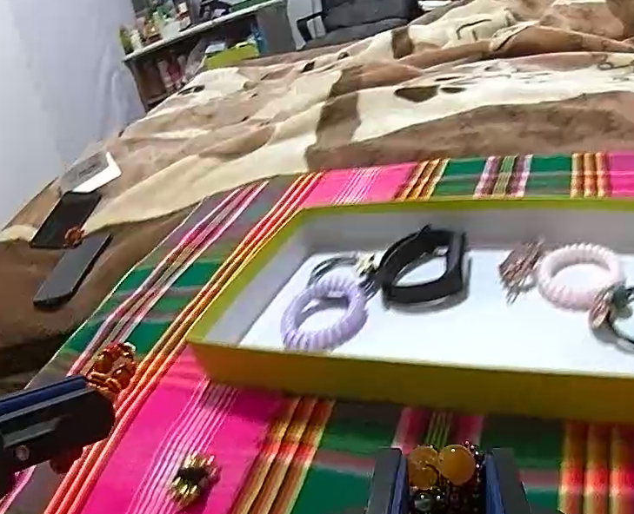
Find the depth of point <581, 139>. 61.5 cm
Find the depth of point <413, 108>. 83.2 cm
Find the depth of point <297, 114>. 96.5 cm
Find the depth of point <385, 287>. 31.5 cm
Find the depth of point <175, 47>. 252.6 cm
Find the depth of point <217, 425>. 27.9 cm
